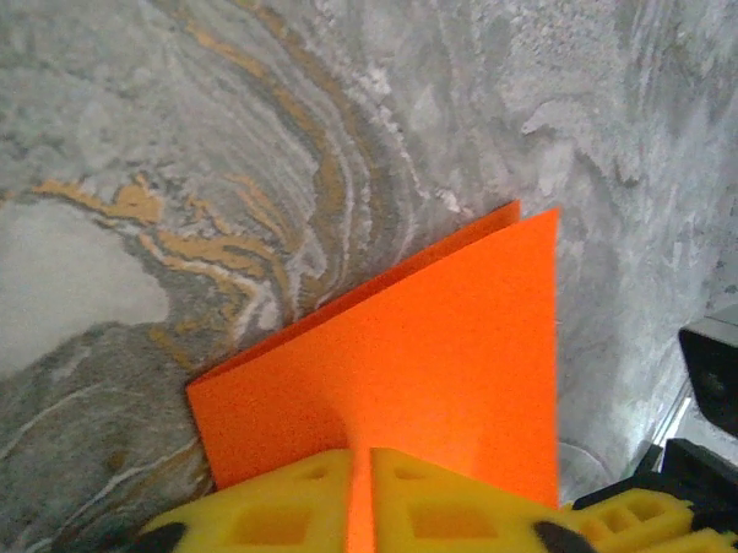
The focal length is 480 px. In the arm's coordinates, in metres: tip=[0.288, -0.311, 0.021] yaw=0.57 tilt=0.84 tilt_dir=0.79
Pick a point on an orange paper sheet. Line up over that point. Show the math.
Orange paper sheet: pixel (432, 367)
Going straight down, the gripper lands at: (336, 463)
Offset right in the image ≈ 0.023 m
Offset up in the image ≈ 0.015 m
Image right, in the arm's axes = (cos(yaw), sin(yaw)) = (cos(0.57), sin(0.57)) = (0.842, 0.540)
Image up, in the arm's axes = (-sin(yaw), cos(yaw)) = (-0.540, 0.842)
Move = offset right · image right + offset up · image up = 0.023 · (0.842, 0.540) + 0.015 · (-0.540, 0.842) = (0.011, 0.025) m
New position = tip + move = (0.288, -0.311) + (0.011, 0.025) = (0.299, -0.286) m
Length of the move = √(0.011² + 0.025²) = 0.027 m
Lined up to begin with (within 0.02 m)? 0.027 ≥ 0.02, so no
